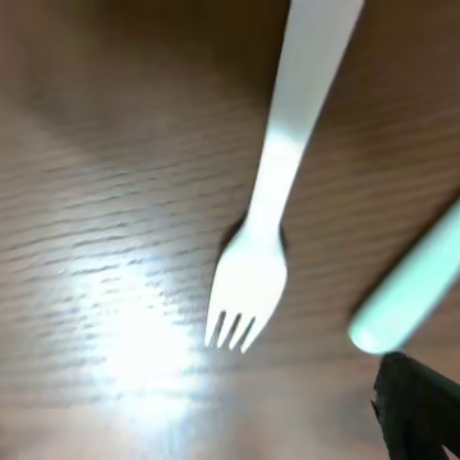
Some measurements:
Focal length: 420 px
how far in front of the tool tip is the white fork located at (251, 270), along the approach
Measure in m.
For the fingertips to be even with the white fork located at (251, 270), the arm must advance 0.071 m.
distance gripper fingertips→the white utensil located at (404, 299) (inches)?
From the fingertips, the distance to the white utensil located at (404, 299) comes to 4.3 in.
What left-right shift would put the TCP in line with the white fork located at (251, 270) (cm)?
The left-right offset of the white fork located at (251, 270) with respect to the end effector is 2.9 cm to the right.
